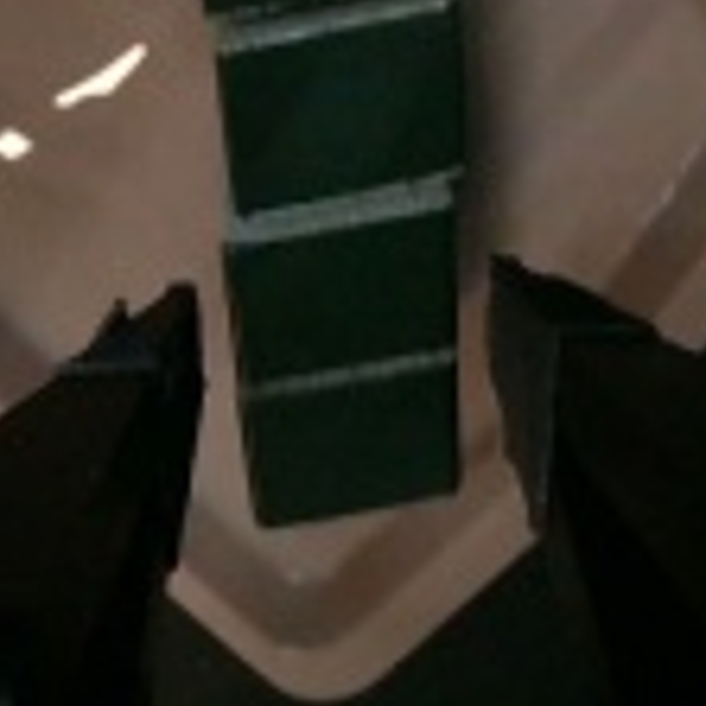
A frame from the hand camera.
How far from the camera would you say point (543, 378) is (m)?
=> 0.126 metres
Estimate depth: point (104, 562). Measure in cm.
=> 9.5 centimetres
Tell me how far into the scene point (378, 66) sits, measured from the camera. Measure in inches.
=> 6.3 inches
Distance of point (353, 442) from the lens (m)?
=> 0.185 metres
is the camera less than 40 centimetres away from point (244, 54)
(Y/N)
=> Y
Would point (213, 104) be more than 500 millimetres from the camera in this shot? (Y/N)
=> N
